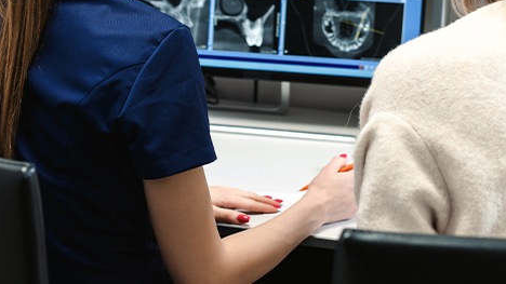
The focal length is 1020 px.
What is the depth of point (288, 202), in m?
1.63
